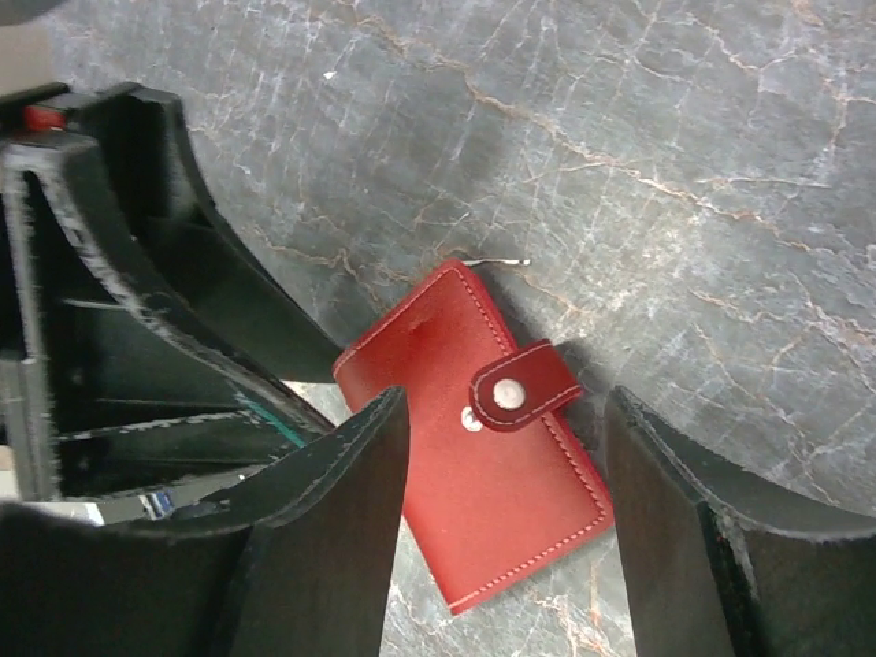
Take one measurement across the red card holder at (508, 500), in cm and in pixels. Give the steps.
Physical span ≈ 10.5 cm
Opposite edges: (412, 292), (547, 564)
Span in the image = √((547 - 412)² + (564 - 292)²) = 304 px
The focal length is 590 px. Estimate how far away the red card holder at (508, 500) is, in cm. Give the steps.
Distance = focal length × physical span / span in the image = 590 × 10.5 / 304 = 20.4 cm
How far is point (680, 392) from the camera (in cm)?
18.5
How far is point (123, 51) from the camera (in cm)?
33.7
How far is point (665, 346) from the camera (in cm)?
18.7
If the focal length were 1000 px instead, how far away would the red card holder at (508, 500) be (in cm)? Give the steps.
Distance = focal length × physical span / span in the image = 1000 × 10.5 / 304 = 34.5 cm
